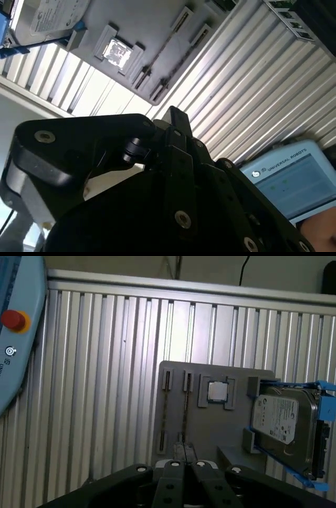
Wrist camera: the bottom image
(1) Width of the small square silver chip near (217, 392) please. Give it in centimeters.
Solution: 3.4cm.
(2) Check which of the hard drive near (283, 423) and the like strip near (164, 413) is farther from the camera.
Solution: The like strip.
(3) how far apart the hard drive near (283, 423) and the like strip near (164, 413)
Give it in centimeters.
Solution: 18.4cm.
